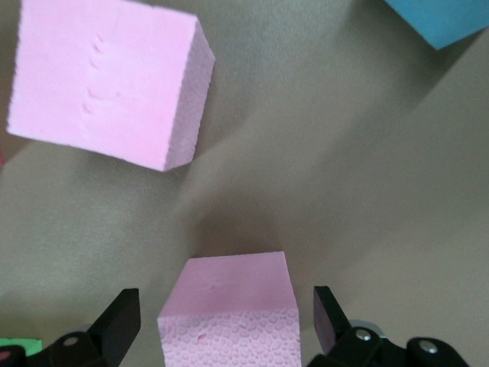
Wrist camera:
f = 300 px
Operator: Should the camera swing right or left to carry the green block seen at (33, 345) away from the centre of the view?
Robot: Right.
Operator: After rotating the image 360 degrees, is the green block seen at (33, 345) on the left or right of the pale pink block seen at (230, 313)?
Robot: Left.
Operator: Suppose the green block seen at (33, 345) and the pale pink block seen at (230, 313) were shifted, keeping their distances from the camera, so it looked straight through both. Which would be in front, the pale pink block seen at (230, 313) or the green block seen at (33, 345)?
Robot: The pale pink block.
